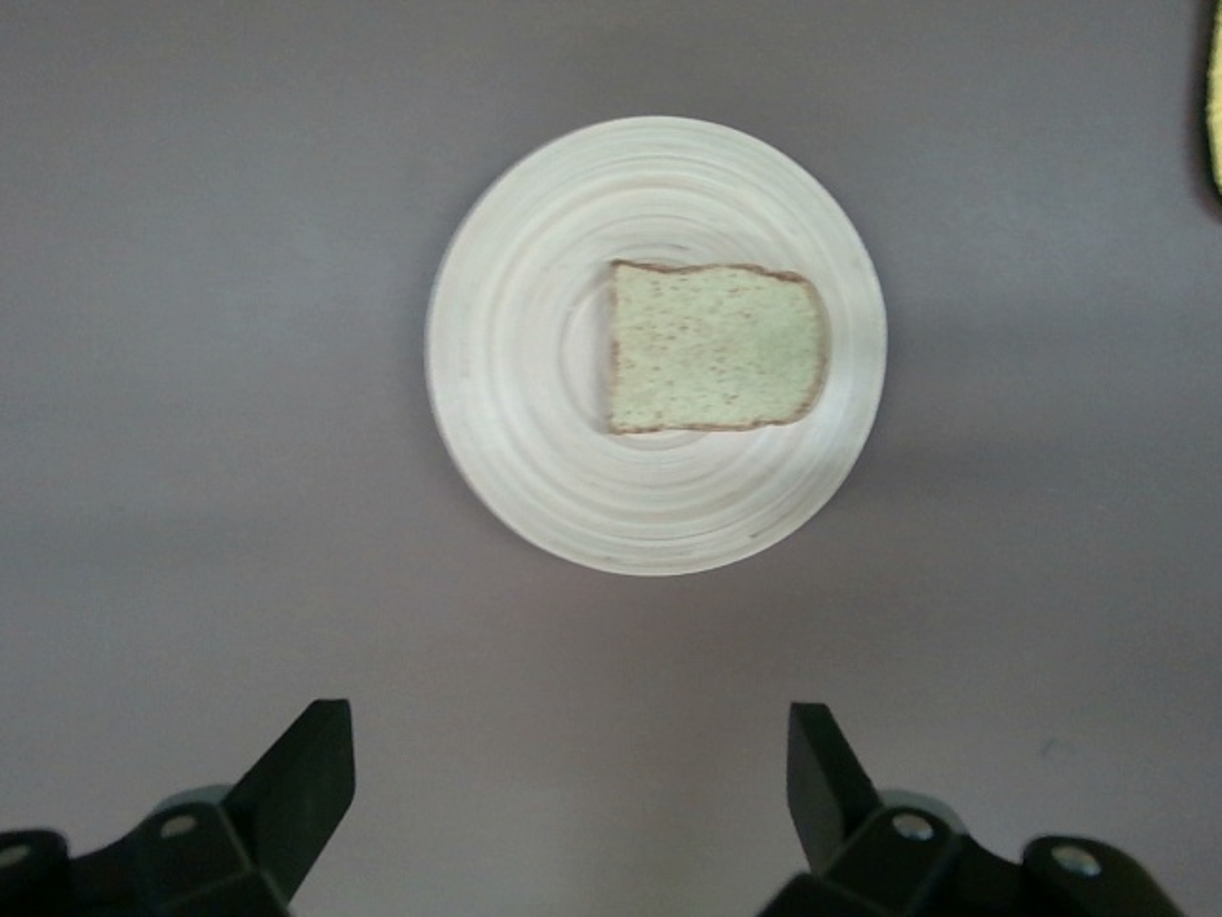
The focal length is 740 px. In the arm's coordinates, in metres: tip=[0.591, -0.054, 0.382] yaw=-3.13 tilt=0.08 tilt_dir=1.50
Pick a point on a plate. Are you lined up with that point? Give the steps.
Plate: pixel (638, 190)
Going straight down, the gripper lands at: (606, 466)
Gap right in the image: about 0.025 m
Gap up in the image: about 0.186 m
Image right, in the arm's axes = (cos(yaw), sin(yaw)) = (cos(-3.13), sin(-3.13)) = (-1.000, -0.012)
Image up, in the arm's axes = (-sin(yaw), cos(yaw)) = (0.012, -1.000)
Move = gap right * image right + gap up * image up = 0.025 * (-1.000, -0.012) + 0.186 * (0.012, -1.000) = (-0.023, -0.186) m
Goal = tip + move = (0.591, -0.054) + (-0.023, -0.186) = (0.568, -0.240) m
Distance to move = sqrt((-0.023)^2 + (-0.186)^2) = 0.187 m
Lined up (within 0.02 m)? 0.187 >= 0.02, so no
